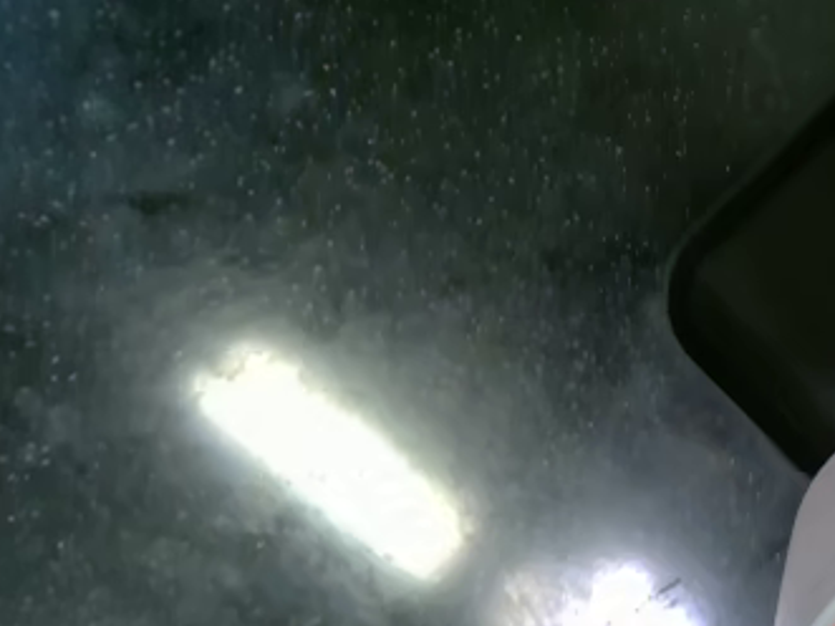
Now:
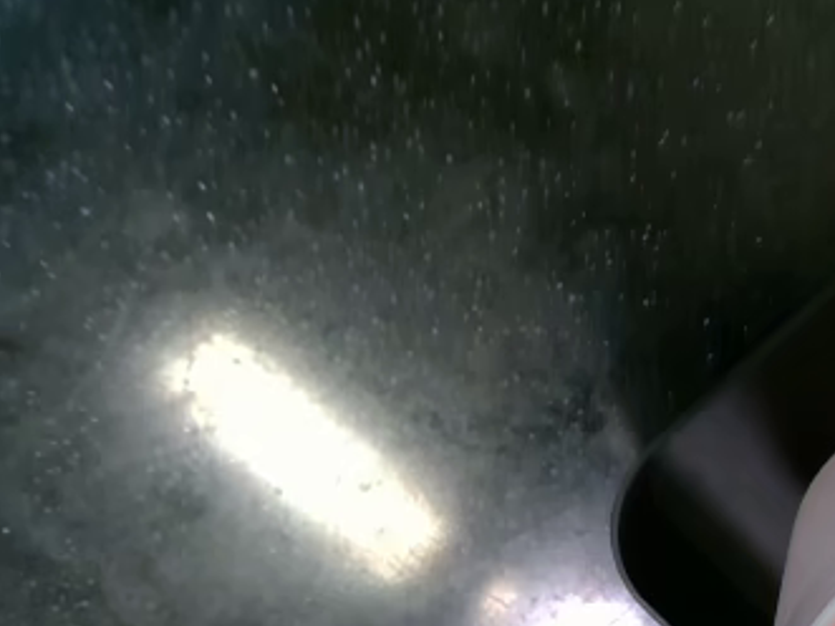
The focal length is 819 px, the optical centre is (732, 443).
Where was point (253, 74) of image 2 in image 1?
out of view
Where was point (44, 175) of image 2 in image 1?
[207, 63]
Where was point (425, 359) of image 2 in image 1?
[502, 207]
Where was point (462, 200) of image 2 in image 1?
[528, 75]
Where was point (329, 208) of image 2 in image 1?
[424, 84]
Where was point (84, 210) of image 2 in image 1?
[236, 90]
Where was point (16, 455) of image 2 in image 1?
[186, 290]
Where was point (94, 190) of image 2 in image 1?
[244, 73]
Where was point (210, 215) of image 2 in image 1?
[332, 92]
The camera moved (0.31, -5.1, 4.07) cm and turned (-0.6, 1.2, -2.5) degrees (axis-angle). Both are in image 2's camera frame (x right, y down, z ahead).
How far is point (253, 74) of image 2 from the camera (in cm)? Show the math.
Same point in image 1: out of view, so can't triangulate
Depth by eye ≈ 16.3 cm
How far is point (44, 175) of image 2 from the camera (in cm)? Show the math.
Same point in image 1: (207, 63)
Lens distortion: too large to triangulate
Depth by eye ≈ 15.9 cm
